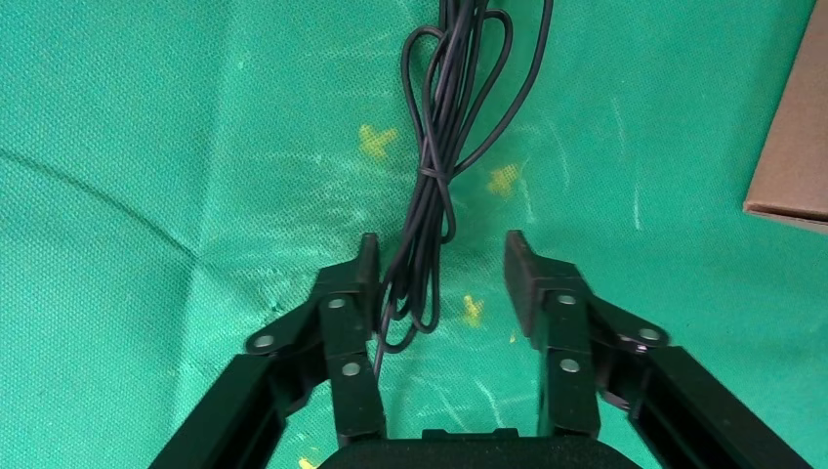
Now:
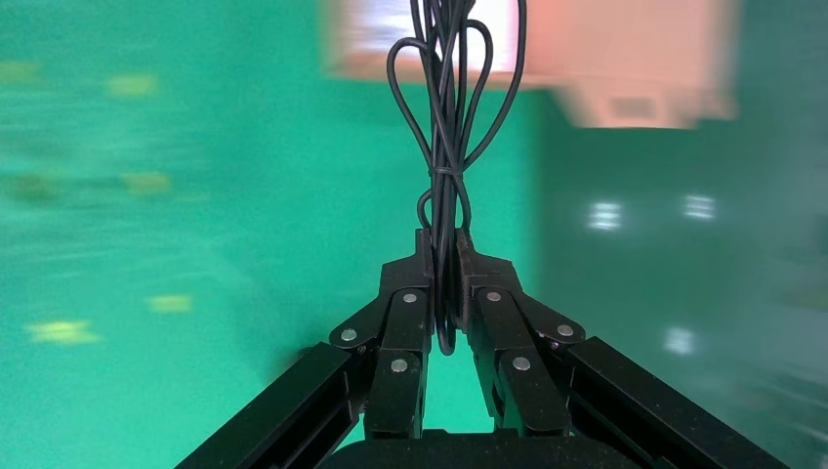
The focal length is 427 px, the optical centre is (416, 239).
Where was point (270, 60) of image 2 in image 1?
[555, 160]
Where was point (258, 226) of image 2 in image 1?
[475, 372]
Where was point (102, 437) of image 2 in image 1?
out of view
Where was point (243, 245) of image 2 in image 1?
[451, 394]
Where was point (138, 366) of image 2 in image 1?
out of view
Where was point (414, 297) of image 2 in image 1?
on the gripper
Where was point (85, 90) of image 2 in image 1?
[322, 175]
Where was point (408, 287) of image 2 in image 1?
on the gripper
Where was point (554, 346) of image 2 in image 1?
on the gripper
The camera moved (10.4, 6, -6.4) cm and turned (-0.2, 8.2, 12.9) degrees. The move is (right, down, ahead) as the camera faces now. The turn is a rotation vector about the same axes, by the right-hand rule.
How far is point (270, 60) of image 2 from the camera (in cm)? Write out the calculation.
Match in image 1: (555, 160)
Lens distortion: small
Corrected for the turn = (555, 160) rotated by (0.2, -8.2, -12.9) degrees = (470, 140)
Disparity in x = 470 - 270 = 200 px
Pixels from centre = 470 - 416 = 54 px
Depth = (focal length × move right - pixels from centre × move ahead) / disparity = (427 × 10.4 - 54 × (-6.4)) / 200 = (4440.8 - (-345.6)) / 200 = 4786.4 / 200 = 23.9 cm
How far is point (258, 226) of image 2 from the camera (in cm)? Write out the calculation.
Match in image 1: (475, 372)
Lens distortion: small
Corrected for the turn = (475, 372) rotated by (0.2, -8.2, -12.9) degrees = (442, 359)
Disparity in x = 442 - 258 = 184 px
Pixels from centre = 442 - 416 = 26 px
Depth = (focal length × move right - pixels from centre × move ahead) / disparity = (427 × 10.4 - 26 × (-6.4)) / 184 = (4440.8 - (-166.4)) / 184 = 4607.2 / 184 = 25.0 cm
